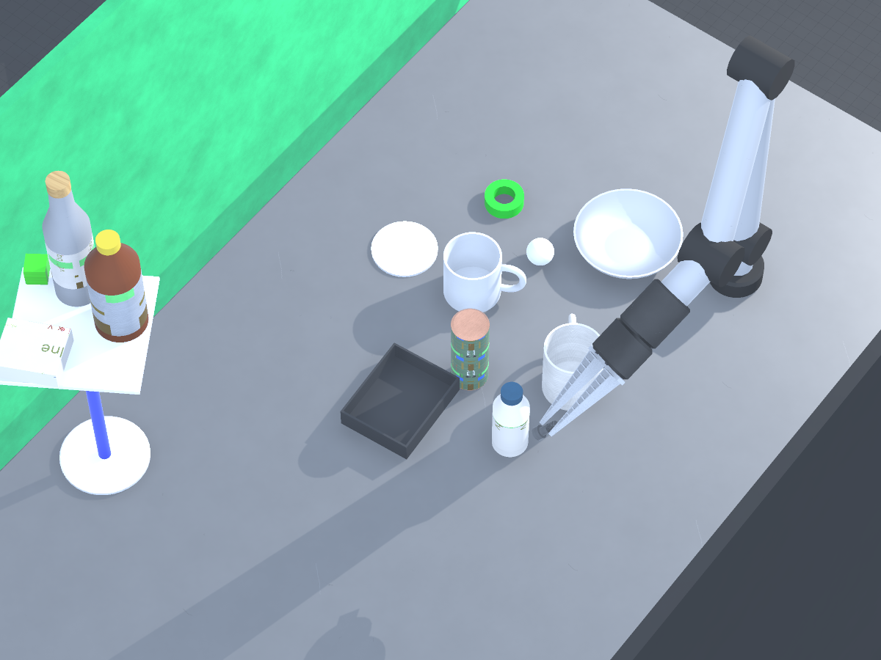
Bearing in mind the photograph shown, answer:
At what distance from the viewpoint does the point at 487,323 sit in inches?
148.66

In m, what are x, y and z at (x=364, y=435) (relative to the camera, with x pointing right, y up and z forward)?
(-0.105, -0.147, 3.831)

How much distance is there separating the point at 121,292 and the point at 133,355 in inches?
4.42

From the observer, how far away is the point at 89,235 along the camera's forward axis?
3.473 metres

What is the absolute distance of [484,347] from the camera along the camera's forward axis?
3.794m

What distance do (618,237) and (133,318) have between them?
83.0 cm

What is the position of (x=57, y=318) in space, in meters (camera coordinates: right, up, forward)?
(-0.491, 0.015, 3.558)

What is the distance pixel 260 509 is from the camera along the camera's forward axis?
3.768 metres

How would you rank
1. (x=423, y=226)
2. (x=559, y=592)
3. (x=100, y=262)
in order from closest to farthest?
(x=100, y=262), (x=559, y=592), (x=423, y=226)

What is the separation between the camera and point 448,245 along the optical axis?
12.822ft

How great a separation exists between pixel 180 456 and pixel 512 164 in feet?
2.245

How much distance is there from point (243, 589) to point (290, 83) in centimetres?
82.7

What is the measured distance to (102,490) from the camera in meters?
3.775

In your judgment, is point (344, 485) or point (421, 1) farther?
point (421, 1)

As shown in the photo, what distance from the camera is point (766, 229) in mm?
3872

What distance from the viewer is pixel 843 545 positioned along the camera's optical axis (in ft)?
12.292

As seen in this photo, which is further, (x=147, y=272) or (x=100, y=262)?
(x=147, y=272)
